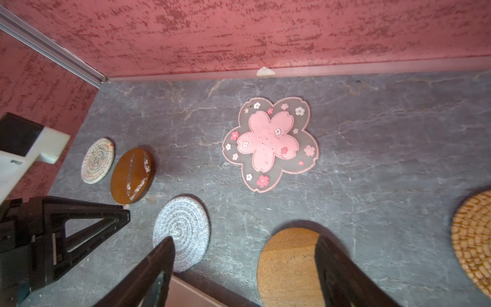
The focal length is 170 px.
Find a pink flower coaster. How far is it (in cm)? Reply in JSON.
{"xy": [270, 144], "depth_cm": 27.6}
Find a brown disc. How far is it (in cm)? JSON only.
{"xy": [132, 178], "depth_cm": 34.8}
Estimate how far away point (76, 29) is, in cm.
38.8
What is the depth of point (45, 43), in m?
0.45
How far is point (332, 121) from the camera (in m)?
0.25
